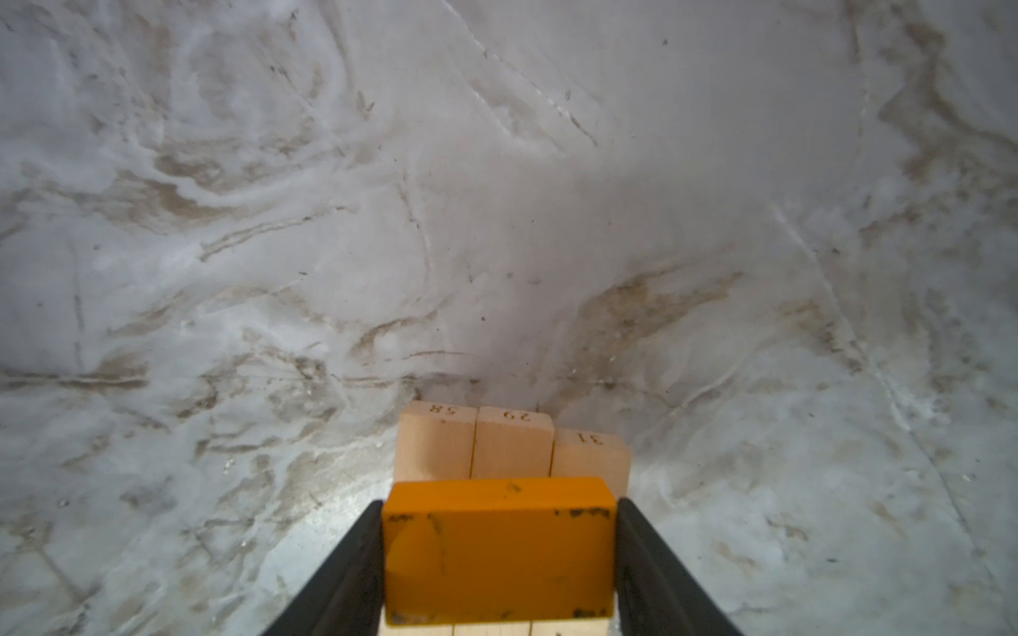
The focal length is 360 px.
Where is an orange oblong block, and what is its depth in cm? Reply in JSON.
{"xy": [499, 550], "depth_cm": 8.6}
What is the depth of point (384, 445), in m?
0.13
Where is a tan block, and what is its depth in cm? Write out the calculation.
Position in the image: (512, 445)
Edge pixels: (475, 442), (552, 450)
Size in pixels = √((552 − 475)² + (450 − 442)²) = 77 px
Physical size ≈ 2.4 cm
Distance from the camera = focal length × physical size ÷ size in pixels = 360 × 2.4 ÷ 77 = 11.2 cm
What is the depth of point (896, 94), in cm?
11.8
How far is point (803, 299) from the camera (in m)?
0.12
